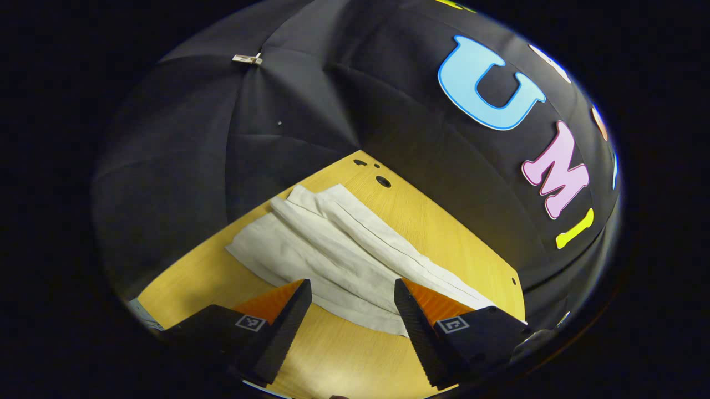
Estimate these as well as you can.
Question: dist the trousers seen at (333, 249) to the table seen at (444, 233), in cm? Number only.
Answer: 39.0

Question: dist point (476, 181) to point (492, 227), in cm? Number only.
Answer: 25.1

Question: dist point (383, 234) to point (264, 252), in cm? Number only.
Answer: 21.4

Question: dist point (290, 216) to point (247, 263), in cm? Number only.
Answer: 9.4

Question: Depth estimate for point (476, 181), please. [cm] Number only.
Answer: 47.3

